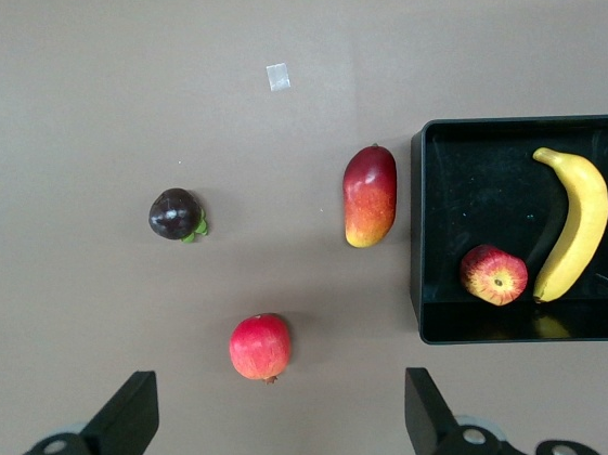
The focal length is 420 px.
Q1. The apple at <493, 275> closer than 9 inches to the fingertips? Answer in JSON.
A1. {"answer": false}

